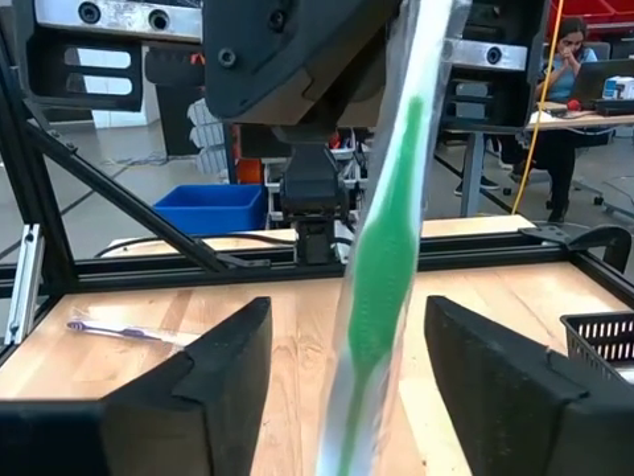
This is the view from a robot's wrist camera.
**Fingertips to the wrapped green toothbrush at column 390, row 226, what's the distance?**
3.6cm.

